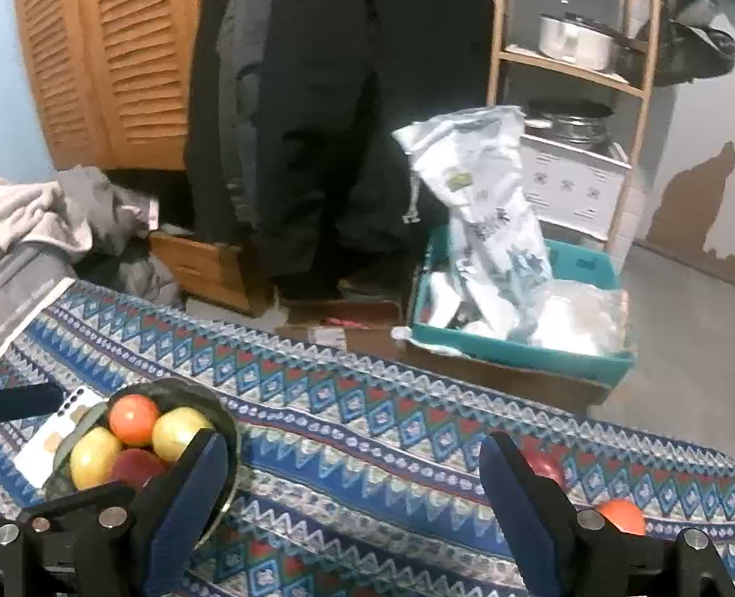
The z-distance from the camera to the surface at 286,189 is 23.5 inches.
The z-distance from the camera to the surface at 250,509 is 13.1 inches.
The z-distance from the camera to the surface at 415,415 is 16.5 inches.
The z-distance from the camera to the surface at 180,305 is 42.1 inches.
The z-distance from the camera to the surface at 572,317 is 21.8 inches.
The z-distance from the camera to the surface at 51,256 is 22.8 inches.
